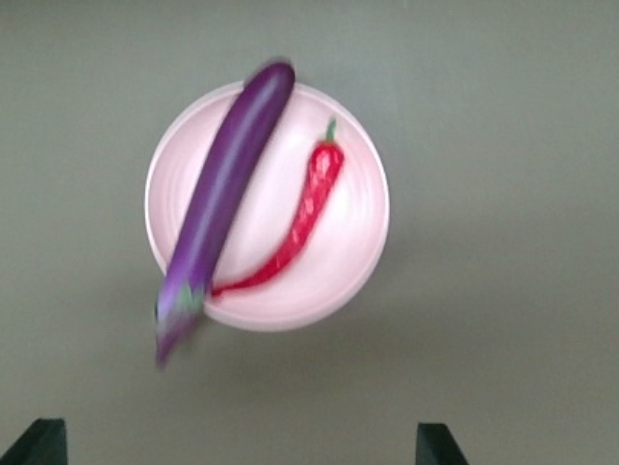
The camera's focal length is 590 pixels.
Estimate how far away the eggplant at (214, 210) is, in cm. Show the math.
Actual size: about 3.8 cm
Edges: (190, 200), (235, 219)
Size in pixels = sqrt((235 - 190)^2 + (219 - 200)^2) = 49 px
Depth = focal length * actual size / size in pixels = 590 * 3.8 / 49 = 45.8 cm
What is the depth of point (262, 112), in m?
0.451
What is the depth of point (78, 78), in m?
0.501
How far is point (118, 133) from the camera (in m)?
0.503
